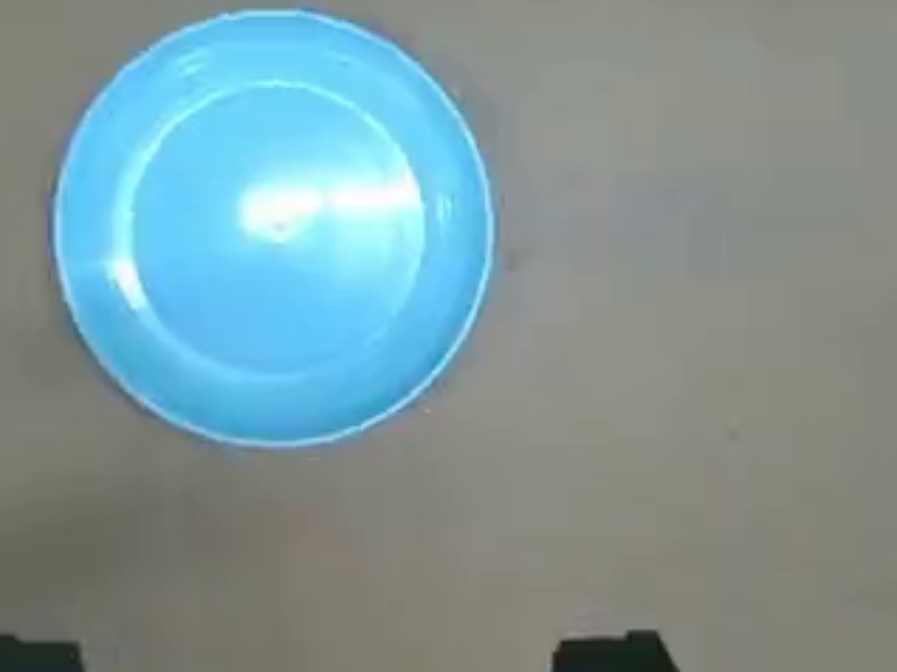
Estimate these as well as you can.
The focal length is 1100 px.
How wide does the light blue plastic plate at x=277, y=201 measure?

19.8 centimeters

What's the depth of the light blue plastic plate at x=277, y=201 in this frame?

51.2 centimeters

